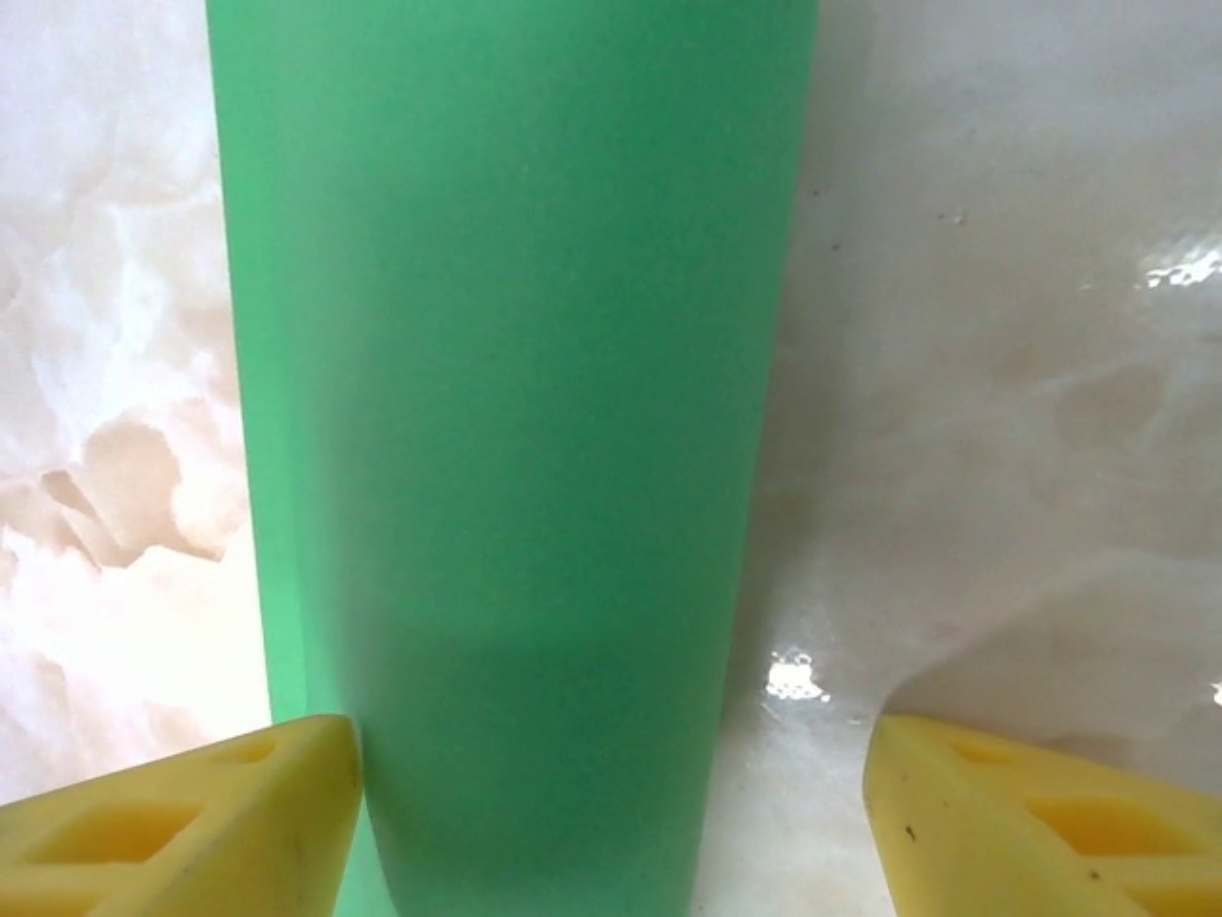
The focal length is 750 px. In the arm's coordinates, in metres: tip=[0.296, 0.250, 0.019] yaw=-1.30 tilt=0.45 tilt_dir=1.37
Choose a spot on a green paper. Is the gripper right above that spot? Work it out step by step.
Green paper: at (506, 214)
Where the gripper would land: (616, 750)
Gap right in the image ≈ -0.003 m
Gap up in the image ≈ 0.062 m
Image right, in the arm's axes = (cos(yaw), sin(yaw)) = (cos(-1.30), sin(-1.30)) = (0.267, -0.964)
Image up, in the arm's axes = (-sin(yaw), cos(yaw)) = (0.964, 0.267)
Move = gap right × image right + gap up × image up = -0.003 × (0.267, -0.964) + 0.062 × (0.964, 0.267) = (0.059, 0.019) m
New position = tip + move = (0.296, 0.250) + (0.059, 0.019) = (0.355, 0.269) m
Distance to move = √(0.059² + 0.019²) = 0.062 m
Lined up (within 0.02 m)? 0.062 ≥ 0.02, so no
